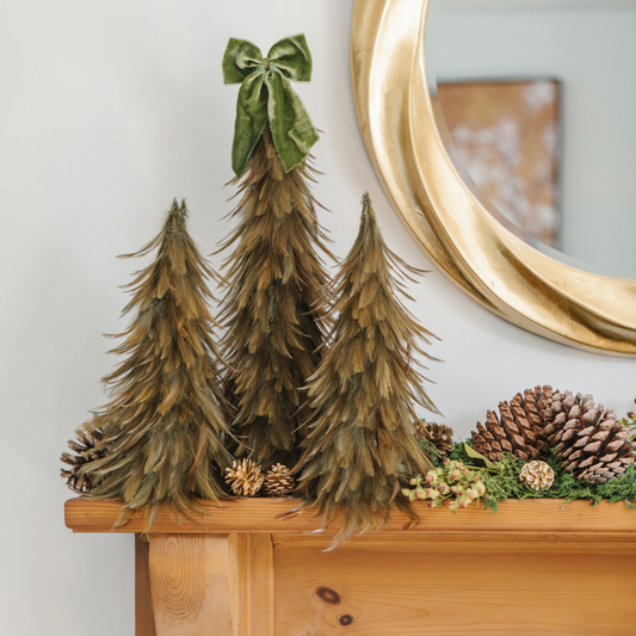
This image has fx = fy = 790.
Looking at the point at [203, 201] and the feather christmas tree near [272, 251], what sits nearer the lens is the feather christmas tree near [272, 251].
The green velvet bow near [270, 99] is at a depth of 906mm.
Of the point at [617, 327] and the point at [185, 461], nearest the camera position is the point at [185, 461].
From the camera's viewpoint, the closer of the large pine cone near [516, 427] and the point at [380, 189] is the large pine cone near [516, 427].
